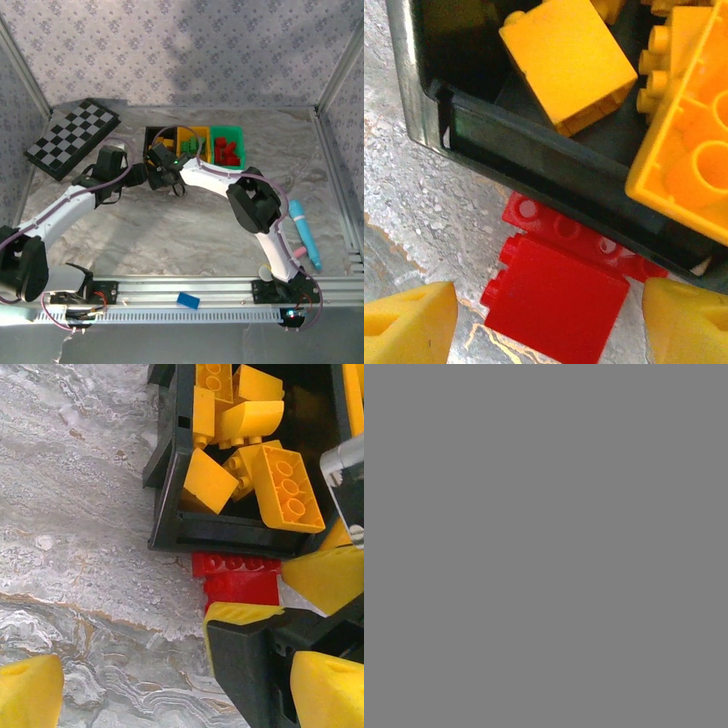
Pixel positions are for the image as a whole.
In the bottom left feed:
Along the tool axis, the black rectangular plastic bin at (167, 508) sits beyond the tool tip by 4.1 inches.
